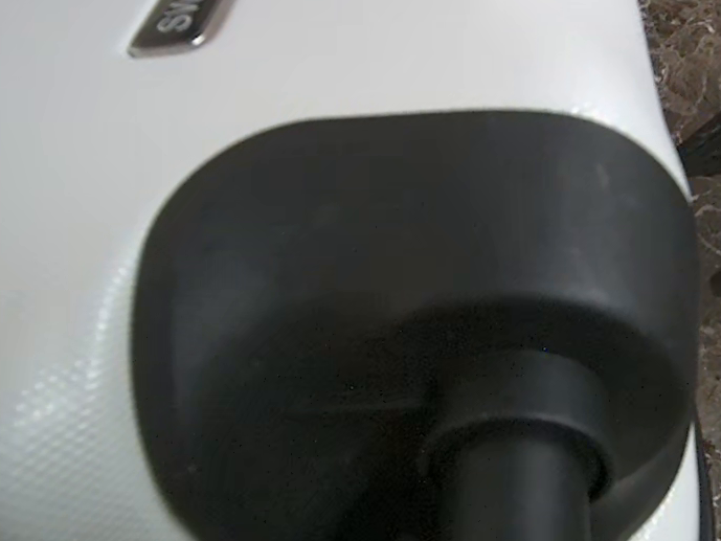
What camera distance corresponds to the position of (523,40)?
0.363 ft

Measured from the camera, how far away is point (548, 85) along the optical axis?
0.103 meters

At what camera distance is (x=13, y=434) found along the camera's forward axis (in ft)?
0.309

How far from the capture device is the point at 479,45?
11.2cm

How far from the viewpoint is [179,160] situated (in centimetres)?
11.6

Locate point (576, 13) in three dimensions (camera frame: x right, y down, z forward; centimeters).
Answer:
(3.7, -4.1, 11.5)

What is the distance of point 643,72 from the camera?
0.375ft

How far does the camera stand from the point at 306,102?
0.379ft

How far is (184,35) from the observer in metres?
0.138

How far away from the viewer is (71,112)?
0.132m

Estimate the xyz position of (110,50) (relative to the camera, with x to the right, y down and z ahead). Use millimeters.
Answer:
(-44, -38, 143)

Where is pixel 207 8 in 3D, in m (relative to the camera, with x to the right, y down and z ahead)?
(-0.027, -0.046, 0.142)
